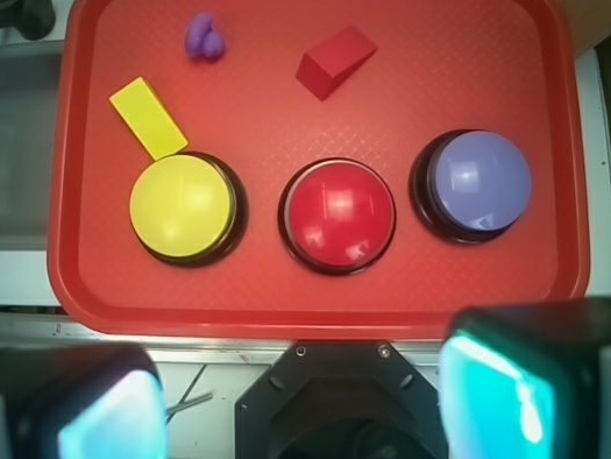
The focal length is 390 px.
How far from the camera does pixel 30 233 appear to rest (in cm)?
29.4

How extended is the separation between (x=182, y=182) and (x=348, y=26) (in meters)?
0.18

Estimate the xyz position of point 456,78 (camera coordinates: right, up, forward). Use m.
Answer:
(0.123, 0.122, 0.306)

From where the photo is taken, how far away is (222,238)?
26.6 centimetres

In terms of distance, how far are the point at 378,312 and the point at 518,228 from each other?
12.9 centimetres

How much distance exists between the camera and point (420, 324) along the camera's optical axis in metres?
0.28

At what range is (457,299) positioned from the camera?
0.29m

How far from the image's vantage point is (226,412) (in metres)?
0.28

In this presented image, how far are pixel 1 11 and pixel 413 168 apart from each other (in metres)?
0.34

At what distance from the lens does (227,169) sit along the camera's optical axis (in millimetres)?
278

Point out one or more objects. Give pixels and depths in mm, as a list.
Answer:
- wedge (338, 59): 287 mm
- tray (558, 120): 299 mm

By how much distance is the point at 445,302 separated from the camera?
289 mm

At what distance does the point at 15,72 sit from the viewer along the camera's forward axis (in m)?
0.31

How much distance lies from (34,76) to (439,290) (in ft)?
1.23

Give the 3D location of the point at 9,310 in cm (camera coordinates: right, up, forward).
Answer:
(-23.6, -6.4, 29.0)
